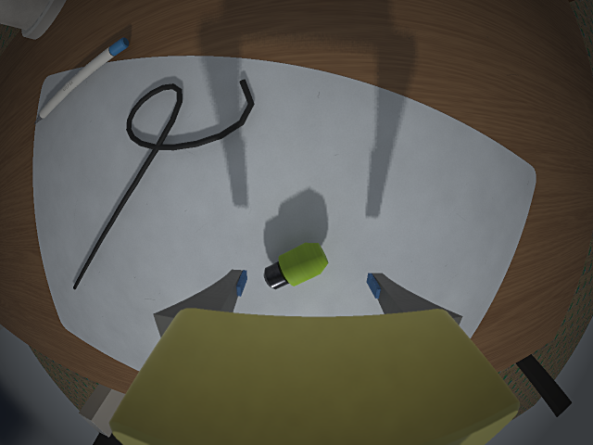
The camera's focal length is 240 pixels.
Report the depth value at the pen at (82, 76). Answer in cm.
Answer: About 11.0 centimetres
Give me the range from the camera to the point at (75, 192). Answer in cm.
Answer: About 14.4 centimetres
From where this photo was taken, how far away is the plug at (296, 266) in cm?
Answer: About 13.4 centimetres
